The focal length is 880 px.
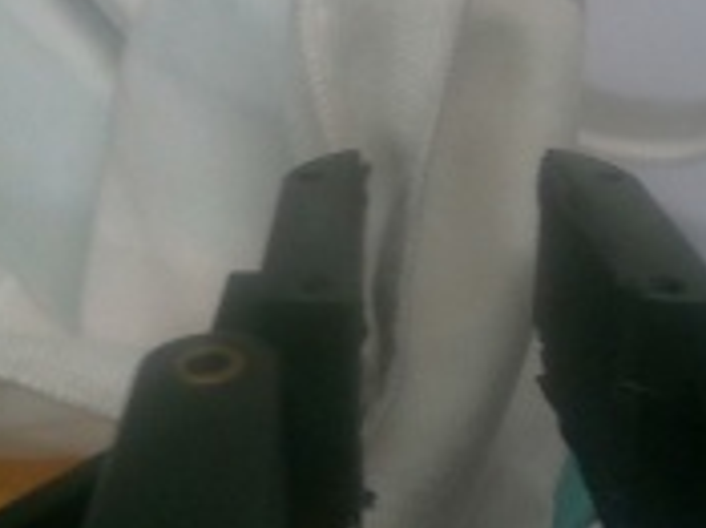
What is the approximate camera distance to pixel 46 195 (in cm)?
20.3

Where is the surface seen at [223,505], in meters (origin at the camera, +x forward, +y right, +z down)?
(0.057, -0.008, 0.015)

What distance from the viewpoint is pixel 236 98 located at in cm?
15.3

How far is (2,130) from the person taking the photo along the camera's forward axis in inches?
8.36

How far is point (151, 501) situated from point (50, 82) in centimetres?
18.2

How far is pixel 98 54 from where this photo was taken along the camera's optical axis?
8.60 inches

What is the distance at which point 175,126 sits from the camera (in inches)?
6.28

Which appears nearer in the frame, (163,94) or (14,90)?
(163,94)

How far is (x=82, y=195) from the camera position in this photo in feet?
0.66

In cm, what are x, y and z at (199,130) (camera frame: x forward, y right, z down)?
(15.6, -2.7, -2.4)

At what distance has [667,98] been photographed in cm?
20.9

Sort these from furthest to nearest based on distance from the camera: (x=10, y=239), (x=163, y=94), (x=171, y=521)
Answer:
(x=10, y=239), (x=163, y=94), (x=171, y=521)

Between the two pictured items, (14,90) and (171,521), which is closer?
(171,521)

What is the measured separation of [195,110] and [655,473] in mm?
108

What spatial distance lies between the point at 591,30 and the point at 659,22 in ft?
0.06

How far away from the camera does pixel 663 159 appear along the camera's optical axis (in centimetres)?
20.0

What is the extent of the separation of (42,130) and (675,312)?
0.570 feet

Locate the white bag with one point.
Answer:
[449,195]
